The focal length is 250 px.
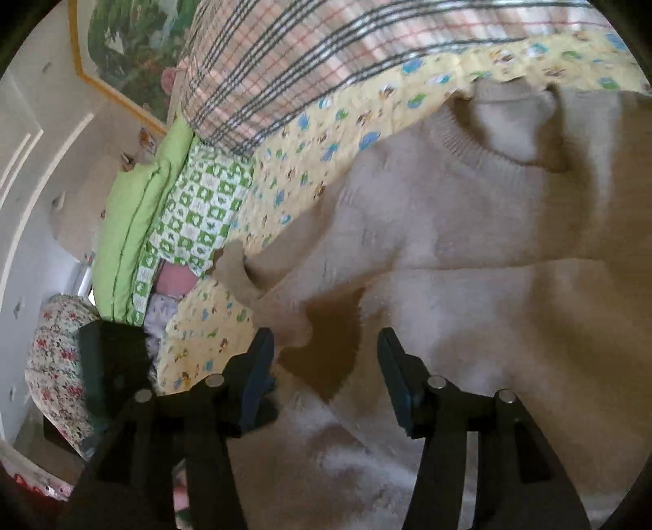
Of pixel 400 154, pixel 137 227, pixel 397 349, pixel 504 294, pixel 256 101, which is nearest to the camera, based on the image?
pixel 397 349

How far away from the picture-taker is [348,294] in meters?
0.193

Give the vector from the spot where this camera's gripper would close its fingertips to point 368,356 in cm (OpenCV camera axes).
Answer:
(2.7, 1.9, 2.4)

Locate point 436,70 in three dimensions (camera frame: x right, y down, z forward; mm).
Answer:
(138, -244, 213)

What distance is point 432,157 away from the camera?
0.607 feet

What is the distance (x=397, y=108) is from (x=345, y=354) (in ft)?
0.903

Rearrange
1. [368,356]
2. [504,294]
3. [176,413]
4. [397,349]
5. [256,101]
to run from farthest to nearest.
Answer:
[256,101], [368,356], [504,294], [397,349], [176,413]

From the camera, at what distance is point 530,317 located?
102 mm

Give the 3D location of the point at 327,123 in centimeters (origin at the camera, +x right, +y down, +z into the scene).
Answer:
(0.5, -24.0, 36.5)

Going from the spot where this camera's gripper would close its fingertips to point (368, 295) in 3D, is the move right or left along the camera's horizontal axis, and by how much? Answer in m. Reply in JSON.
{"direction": "right", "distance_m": 0.029}

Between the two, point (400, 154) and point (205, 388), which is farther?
point (400, 154)

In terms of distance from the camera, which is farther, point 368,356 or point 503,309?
point 368,356

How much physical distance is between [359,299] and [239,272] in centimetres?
20.9

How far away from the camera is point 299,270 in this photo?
9.38 inches

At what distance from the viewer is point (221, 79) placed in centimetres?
38.6

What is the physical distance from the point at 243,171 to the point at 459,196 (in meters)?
0.582

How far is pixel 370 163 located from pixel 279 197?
0.238 meters

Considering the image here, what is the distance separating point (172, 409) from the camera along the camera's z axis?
0.209 feet

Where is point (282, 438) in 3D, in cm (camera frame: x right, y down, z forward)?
(-3.3, 13.6, 16.7)

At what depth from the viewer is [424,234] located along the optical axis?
0.574ft

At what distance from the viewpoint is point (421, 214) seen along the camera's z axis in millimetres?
184

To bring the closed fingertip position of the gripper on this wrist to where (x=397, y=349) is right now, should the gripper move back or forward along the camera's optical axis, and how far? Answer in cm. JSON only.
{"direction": "back", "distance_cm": 3.2}

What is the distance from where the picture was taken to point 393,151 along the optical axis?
21.6 cm

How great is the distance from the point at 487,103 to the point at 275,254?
0.314 m

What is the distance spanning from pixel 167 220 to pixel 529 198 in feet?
2.375

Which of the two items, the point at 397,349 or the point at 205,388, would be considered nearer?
the point at 205,388

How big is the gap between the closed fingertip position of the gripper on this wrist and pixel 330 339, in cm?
5.9
